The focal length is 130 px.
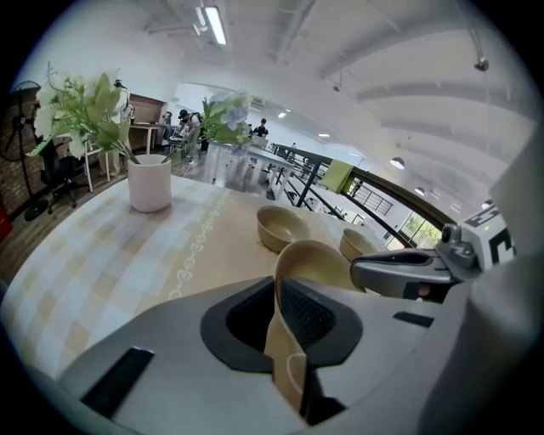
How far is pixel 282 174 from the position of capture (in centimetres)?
259.9

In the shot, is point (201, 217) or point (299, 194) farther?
point (299, 194)

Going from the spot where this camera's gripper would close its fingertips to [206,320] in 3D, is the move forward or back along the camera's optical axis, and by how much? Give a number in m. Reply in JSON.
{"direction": "back", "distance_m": 0.060}

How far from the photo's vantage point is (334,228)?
0.414m

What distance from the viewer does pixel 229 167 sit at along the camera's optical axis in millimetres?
3033

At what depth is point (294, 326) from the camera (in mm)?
81

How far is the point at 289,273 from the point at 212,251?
0.391ft

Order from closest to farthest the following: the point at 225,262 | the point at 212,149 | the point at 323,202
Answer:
the point at 225,262 < the point at 323,202 < the point at 212,149

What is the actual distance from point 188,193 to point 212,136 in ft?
0.498

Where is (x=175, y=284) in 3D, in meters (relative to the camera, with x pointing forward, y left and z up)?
(0.118, 0.115, -0.081)

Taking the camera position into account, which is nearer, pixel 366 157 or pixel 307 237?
pixel 307 237

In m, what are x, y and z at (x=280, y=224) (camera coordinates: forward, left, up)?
(0.287, -0.017, -0.021)

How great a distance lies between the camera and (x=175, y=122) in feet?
8.658

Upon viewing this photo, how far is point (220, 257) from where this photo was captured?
178mm

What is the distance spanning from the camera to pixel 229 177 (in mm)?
2512

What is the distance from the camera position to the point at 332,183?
3.366 feet

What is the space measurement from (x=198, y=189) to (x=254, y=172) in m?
3.224

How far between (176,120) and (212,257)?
4.564 m

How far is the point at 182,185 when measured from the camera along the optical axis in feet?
0.974

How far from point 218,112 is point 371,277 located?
314mm

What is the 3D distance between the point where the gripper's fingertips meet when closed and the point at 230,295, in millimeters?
51

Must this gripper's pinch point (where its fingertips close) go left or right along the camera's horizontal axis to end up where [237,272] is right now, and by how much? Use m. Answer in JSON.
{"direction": "left", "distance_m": 0.059}

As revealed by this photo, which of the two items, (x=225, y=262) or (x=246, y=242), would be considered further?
(x=246, y=242)

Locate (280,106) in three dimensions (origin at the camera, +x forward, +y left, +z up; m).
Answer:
(2.881, -0.200, 2.977)

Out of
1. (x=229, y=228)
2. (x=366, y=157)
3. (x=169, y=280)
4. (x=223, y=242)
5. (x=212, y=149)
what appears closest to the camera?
(x=169, y=280)

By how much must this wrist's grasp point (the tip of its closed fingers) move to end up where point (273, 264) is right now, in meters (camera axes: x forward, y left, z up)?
(0.093, 0.008, -0.028)

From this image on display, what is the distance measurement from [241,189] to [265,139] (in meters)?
1.750
